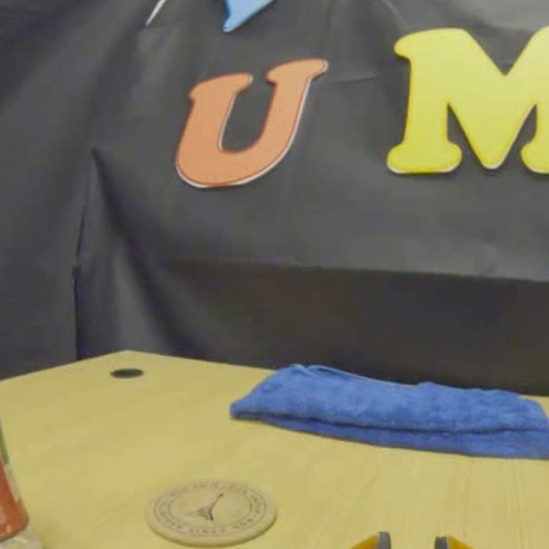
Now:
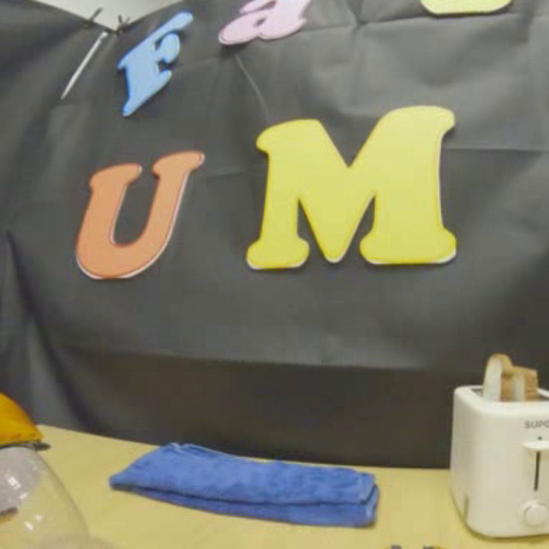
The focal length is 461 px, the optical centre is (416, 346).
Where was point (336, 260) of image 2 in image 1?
[494, 166]
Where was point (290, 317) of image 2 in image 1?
[440, 225]
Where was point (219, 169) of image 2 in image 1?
[348, 75]
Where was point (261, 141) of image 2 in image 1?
[399, 47]
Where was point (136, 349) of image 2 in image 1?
[250, 262]
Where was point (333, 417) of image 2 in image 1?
[488, 338]
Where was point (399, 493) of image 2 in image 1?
out of view
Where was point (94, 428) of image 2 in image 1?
[191, 353]
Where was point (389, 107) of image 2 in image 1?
[543, 23]
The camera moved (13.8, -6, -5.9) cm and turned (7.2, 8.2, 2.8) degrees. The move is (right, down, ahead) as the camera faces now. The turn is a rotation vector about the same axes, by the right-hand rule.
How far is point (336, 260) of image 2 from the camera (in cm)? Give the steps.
Same point in image 1: (494, 166)
Lens distortion: too large to triangulate
Depth ≈ 70.5 cm
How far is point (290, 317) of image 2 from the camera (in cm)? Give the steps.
Same point in image 1: (440, 225)
Lens distortion: too large to triangulate
Depth ≈ 70.6 cm
